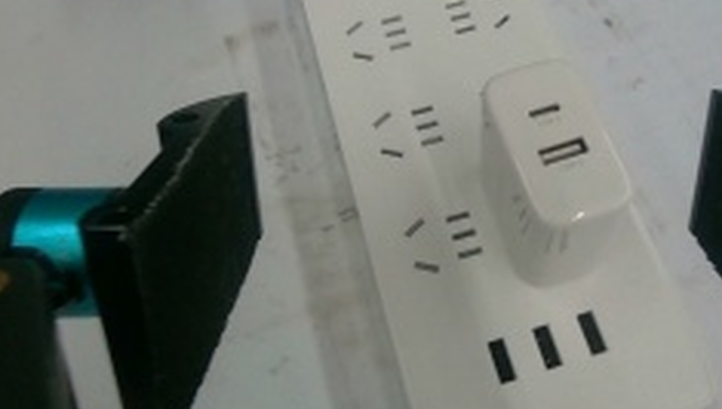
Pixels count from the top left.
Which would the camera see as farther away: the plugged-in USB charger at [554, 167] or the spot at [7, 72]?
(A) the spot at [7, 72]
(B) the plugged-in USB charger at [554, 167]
A
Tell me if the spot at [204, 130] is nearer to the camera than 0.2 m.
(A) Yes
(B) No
A
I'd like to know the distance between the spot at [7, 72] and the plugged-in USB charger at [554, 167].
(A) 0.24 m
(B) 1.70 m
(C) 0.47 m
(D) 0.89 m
A
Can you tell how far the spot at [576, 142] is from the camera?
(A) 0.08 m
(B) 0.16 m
B
